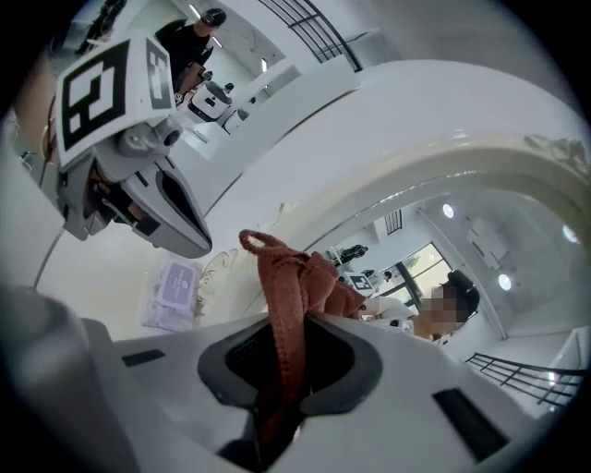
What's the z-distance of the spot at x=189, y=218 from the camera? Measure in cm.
11.8 cm

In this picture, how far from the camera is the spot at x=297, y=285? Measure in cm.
9.4 cm

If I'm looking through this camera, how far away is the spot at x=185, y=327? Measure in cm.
21.4 cm

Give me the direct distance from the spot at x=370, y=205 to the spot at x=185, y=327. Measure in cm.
39.2 cm

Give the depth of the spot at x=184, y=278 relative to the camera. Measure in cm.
24.5 cm

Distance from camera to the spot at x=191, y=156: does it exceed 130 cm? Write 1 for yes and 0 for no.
0

